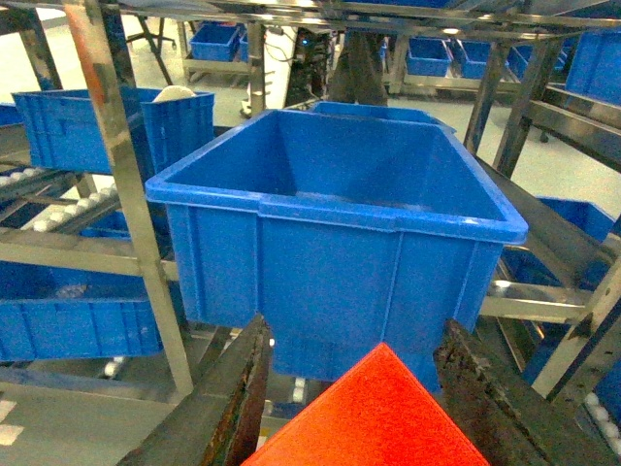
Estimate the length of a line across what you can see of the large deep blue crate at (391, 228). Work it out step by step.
True size ≈ 33.5 cm
Edge pixels: (174, 247), (521, 218)
Size in pixels = √((521 − 174)² + (247 − 218)²) = 348 px
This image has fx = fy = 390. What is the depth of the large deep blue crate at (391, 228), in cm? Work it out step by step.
Distance = focal length × true size / size in pixels = 390 × 33.5 / 348 = 37.5 cm
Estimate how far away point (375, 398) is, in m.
0.067
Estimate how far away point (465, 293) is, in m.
0.374
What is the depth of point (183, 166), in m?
0.417
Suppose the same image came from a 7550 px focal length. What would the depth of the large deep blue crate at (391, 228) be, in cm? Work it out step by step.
Distance = focal length × true size / size in pixels = 7550 × 33.5 / 348 = 726.8 cm
